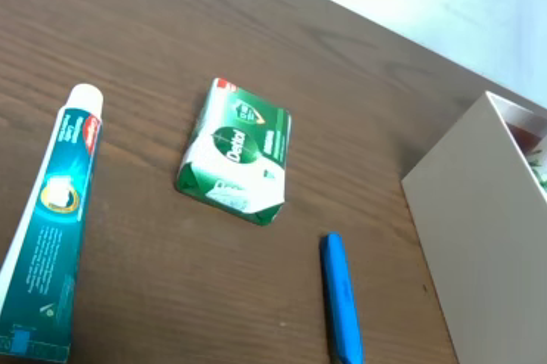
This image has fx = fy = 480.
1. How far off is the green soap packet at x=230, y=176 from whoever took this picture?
Around 0.253 meters.
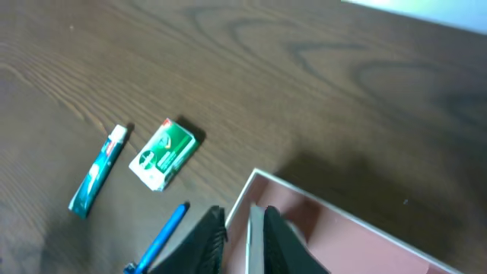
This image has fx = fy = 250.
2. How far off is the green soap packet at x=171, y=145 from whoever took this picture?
Around 0.332 meters.
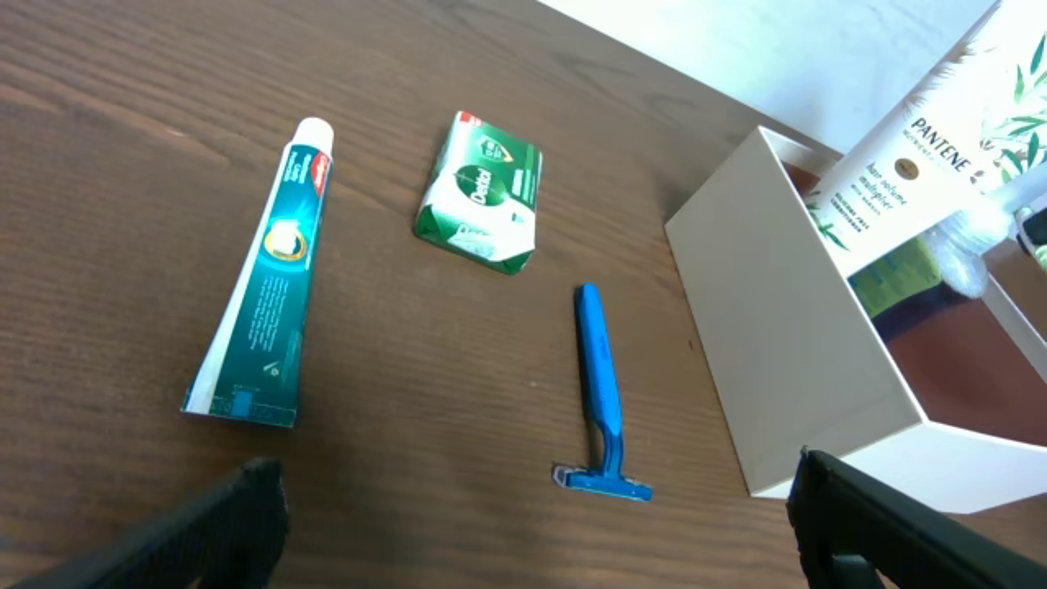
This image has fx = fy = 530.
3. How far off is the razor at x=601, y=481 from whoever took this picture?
Around 0.217 meters.
